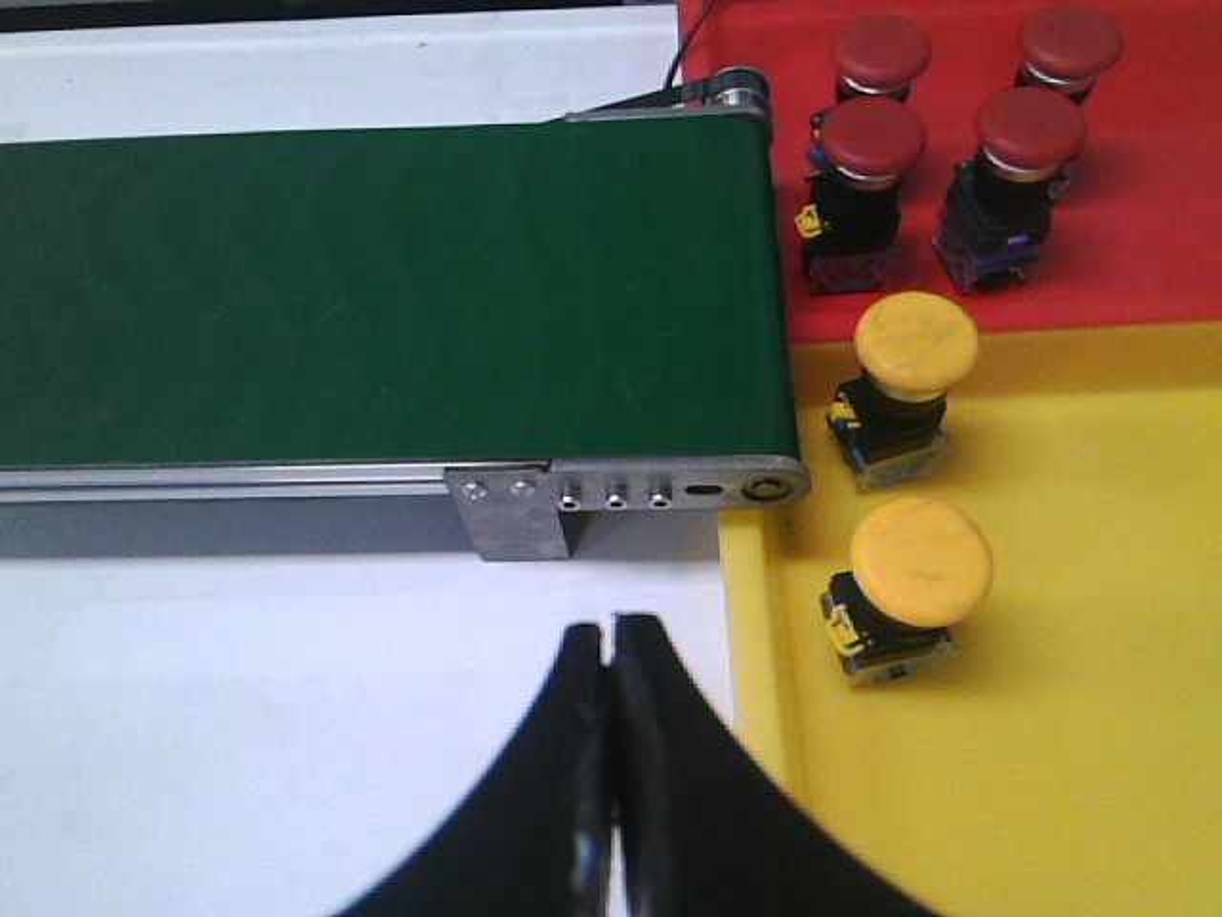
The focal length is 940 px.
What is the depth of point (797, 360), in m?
0.358
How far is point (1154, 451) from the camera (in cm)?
35.5
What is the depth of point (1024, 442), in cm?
36.1
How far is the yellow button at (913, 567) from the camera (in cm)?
27.6
